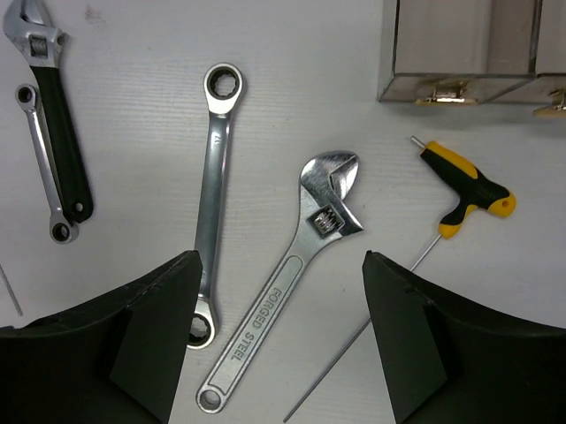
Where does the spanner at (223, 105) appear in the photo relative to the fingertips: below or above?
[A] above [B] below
A
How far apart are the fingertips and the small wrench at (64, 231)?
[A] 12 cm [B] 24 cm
B
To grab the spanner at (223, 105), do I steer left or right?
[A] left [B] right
A
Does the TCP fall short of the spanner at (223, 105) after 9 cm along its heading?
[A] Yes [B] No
A
